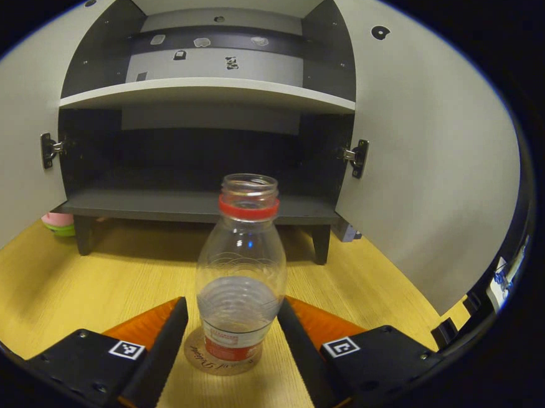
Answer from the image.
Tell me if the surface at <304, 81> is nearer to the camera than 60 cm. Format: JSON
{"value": true}
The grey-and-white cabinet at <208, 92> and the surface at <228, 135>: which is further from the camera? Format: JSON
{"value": "surface at <228, 135>"}
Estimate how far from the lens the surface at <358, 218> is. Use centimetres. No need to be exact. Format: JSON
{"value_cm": 25}
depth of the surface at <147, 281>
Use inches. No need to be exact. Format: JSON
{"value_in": 9}
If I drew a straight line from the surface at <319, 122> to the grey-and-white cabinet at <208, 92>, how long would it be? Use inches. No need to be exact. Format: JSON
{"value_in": 9}
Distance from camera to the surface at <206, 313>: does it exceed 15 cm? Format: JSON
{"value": false}
